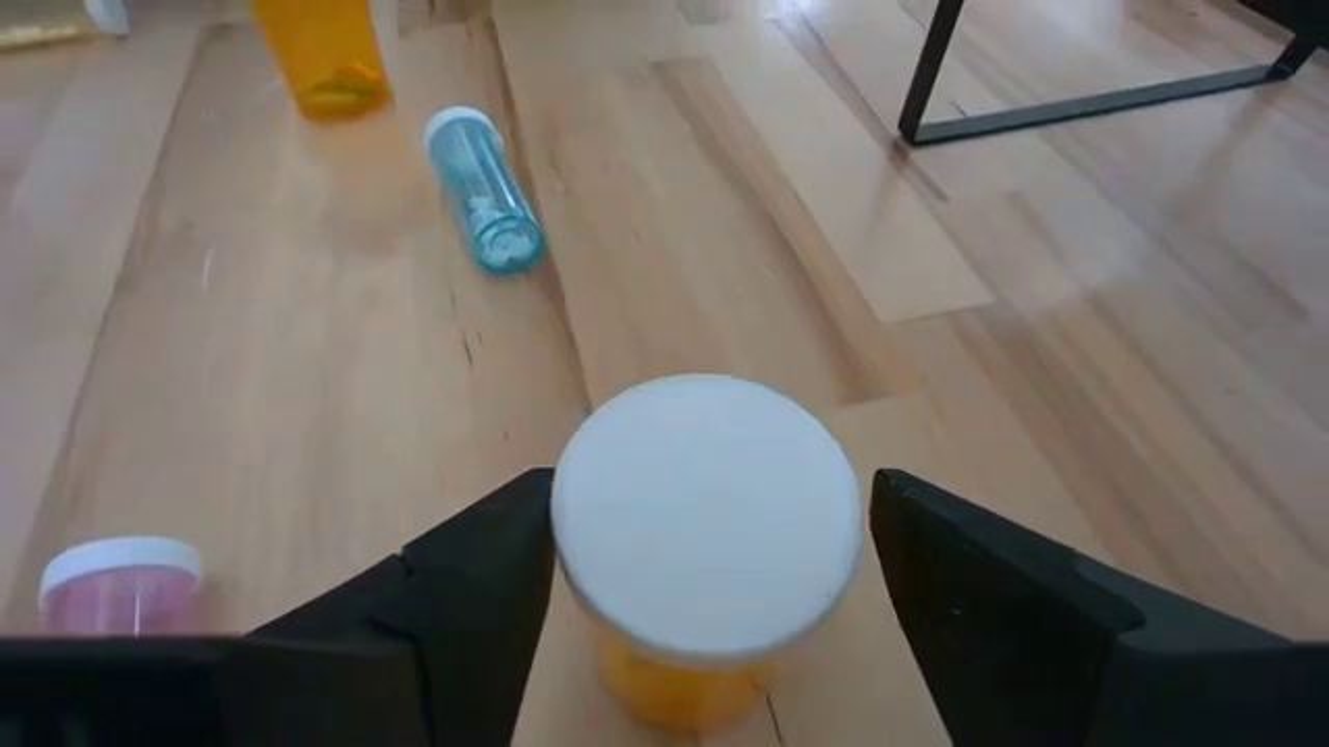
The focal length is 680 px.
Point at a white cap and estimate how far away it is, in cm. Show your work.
Pixel: (709, 509)
Edges: (553, 518), (860, 518)
Size in the image = 860 − 553 = 307 px
Real size ≈ 4.3 cm
Depth = focal length × real size / size in the image = 680 × 4.3 / 307 = 9.5 cm
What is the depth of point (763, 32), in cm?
32.8
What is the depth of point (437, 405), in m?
0.186
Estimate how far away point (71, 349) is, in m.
0.197
